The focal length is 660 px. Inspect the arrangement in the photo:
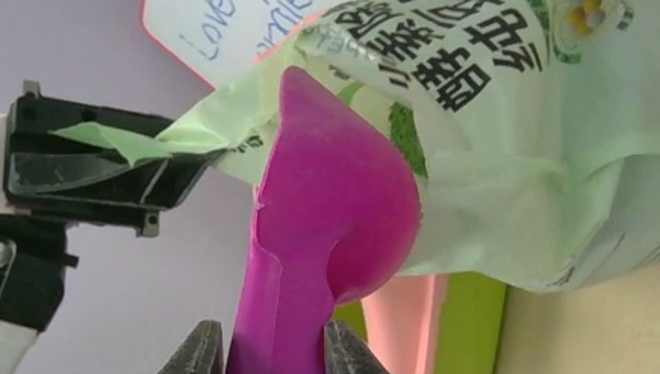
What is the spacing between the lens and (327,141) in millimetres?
190

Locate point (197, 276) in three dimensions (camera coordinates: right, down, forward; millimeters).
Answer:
(-205, 138, 997)

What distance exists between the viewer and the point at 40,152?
36.5cm

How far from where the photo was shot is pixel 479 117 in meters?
0.24

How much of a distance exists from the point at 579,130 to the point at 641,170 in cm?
2.7

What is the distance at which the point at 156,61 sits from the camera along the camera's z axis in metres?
0.96

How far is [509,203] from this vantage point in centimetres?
23.9

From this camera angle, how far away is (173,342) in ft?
3.24

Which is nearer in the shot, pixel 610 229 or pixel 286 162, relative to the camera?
pixel 286 162

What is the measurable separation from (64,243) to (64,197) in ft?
0.36

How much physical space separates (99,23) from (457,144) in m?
0.82

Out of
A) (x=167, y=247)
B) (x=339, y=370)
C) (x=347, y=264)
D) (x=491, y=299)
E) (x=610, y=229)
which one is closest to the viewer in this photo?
(x=339, y=370)

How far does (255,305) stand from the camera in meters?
0.14

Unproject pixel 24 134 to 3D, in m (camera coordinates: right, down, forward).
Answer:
(-0.171, -0.030, 0.362)

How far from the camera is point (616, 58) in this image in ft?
0.85

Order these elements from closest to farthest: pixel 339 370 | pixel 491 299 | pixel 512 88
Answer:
pixel 339 370 < pixel 512 88 < pixel 491 299

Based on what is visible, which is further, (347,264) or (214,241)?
(214,241)

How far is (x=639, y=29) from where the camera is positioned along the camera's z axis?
264 millimetres

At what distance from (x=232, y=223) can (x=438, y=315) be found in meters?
0.61

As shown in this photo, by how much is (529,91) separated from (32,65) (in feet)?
2.71

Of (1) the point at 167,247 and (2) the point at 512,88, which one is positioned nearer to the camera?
(2) the point at 512,88

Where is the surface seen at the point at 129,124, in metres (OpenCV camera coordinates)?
(-0.114, -0.035, 0.372)

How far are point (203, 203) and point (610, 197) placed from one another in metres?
0.80
